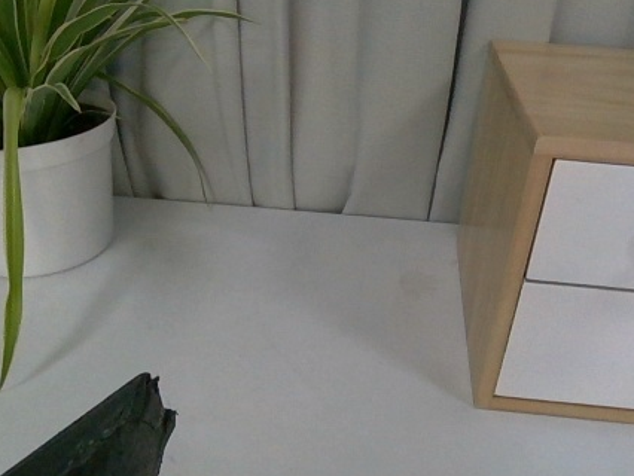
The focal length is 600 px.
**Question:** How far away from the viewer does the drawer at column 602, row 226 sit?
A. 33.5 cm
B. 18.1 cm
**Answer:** A

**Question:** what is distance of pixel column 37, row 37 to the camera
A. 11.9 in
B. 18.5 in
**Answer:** B

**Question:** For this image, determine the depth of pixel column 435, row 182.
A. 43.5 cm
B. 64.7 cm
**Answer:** B

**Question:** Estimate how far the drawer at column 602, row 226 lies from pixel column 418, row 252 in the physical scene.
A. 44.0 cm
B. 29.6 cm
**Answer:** B

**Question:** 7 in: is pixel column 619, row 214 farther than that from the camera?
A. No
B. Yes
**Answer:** B

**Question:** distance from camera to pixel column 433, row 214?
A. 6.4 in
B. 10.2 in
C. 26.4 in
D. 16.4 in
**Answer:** C

